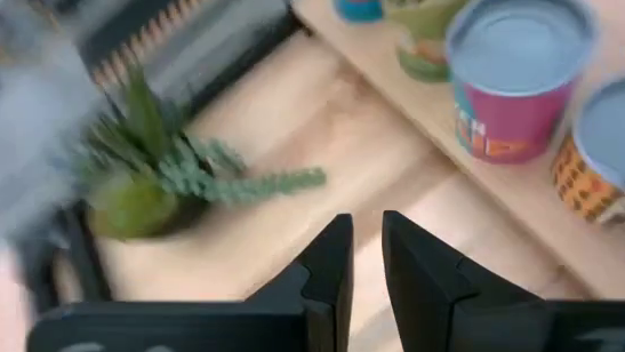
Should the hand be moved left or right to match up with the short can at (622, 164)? right
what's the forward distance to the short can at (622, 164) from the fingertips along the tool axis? approx. 6.0 centimeters
